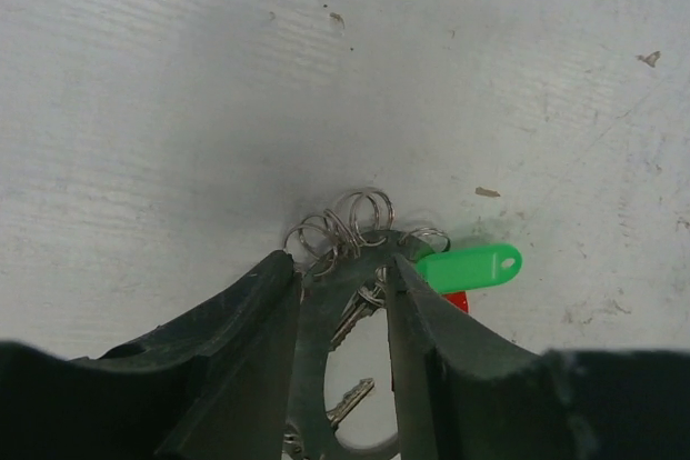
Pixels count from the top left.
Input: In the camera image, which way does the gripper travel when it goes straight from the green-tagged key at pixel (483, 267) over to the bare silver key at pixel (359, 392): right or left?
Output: left
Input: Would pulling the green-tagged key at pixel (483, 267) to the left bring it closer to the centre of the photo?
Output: yes
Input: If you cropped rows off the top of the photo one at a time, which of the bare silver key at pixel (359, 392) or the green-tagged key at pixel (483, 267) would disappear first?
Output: the green-tagged key
